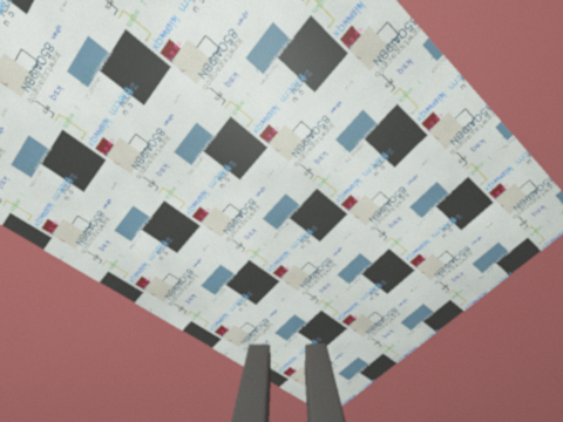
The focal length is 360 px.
Which object, pixel (175, 257) or pixel (8, 4), has more distance to the camera?
Answer: pixel (175, 257)
Identify the one closer to the camera: pixel (453, 178) or pixel (461, 25).
Answer: pixel (461, 25)
From where this photo was taken, how far away is pixel (497, 243), in centimetres?
Answer: 20.5 cm
For this image, is the camera closer to pixel (203, 204) or not, when compared with pixel (346, 63)? Yes or no?
Answer: no
